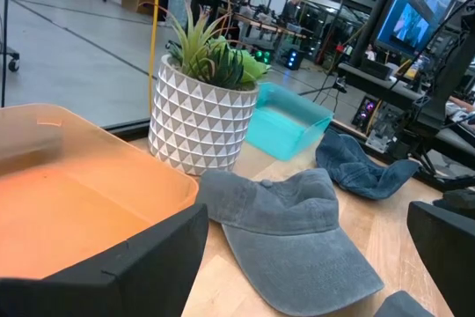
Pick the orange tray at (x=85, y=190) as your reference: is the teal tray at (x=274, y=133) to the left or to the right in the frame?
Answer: right
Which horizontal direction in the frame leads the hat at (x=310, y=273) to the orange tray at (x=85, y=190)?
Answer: left
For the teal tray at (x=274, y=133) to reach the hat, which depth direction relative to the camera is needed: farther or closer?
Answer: closer
